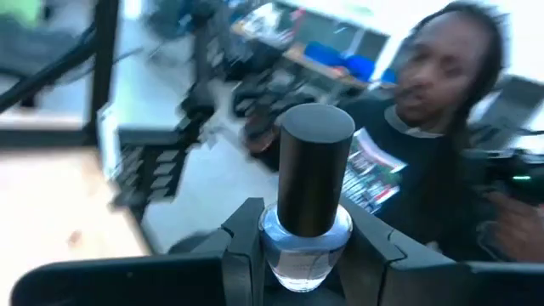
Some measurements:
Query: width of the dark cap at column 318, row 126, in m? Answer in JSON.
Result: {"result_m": 0.016}
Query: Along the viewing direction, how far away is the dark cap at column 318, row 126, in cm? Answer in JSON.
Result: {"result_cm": 6.5}
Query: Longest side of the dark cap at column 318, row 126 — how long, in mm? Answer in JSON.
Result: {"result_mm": 36}
